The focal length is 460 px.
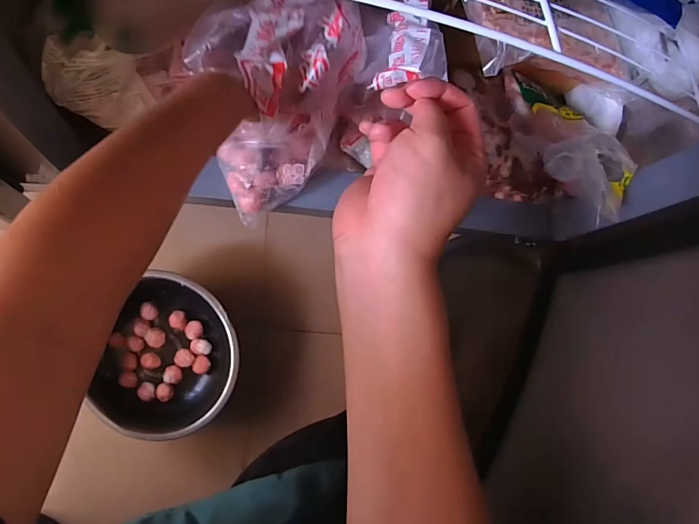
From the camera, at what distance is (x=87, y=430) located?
0.565 meters

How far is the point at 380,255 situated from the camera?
24.3 cm

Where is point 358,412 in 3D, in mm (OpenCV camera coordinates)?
(8, 86, 260)

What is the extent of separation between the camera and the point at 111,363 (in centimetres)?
60.5

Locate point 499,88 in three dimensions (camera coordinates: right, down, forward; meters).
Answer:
(0.200, -0.205, 0.530)

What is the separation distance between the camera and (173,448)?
62.0 cm

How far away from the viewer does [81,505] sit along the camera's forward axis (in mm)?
557

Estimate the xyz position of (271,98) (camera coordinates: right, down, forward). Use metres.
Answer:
(-0.062, -0.141, 0.379)

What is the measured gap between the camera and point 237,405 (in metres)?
0.676

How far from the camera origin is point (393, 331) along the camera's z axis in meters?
0.244

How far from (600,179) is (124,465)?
71.6 cm

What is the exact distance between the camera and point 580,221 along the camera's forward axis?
0.539m

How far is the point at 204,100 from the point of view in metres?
0.316

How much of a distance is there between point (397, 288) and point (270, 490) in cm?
19.6
